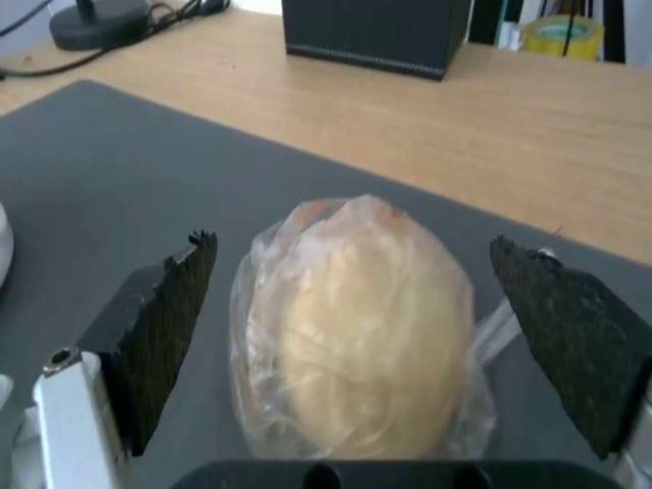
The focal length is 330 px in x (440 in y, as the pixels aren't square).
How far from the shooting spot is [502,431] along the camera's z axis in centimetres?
13.5

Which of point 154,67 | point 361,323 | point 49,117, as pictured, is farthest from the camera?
point 154,67

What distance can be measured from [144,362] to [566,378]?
10.7cm

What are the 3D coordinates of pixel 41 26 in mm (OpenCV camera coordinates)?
(-713, -411, 820)

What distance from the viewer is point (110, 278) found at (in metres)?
0.202

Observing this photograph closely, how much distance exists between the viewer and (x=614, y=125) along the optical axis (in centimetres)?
27.3

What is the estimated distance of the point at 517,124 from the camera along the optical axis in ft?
0.931

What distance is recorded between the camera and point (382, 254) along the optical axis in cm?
11.4

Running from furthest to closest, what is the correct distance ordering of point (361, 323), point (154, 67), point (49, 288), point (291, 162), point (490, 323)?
point (154, 67) > point (291, 162) > point (49, 288) > point (490, 323) > point (361, 323)

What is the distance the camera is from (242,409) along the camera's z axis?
143 mm

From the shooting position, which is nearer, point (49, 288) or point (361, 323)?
point (361, 323)

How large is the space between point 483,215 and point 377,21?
0.219 m

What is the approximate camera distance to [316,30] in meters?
0.391

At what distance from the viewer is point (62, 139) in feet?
1.040

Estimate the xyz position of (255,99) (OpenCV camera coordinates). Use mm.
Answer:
(-75, -115, 347)

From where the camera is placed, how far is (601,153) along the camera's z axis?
25.1 cm

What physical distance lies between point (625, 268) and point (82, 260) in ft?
1.069

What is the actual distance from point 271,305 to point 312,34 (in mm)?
342

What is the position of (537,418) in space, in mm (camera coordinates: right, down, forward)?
(88, 54, 137)

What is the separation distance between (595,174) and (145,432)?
29.2cm

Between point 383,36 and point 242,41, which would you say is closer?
point 383,36

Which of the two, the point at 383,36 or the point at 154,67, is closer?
the point at 383,36

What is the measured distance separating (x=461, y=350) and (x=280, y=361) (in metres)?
0.062
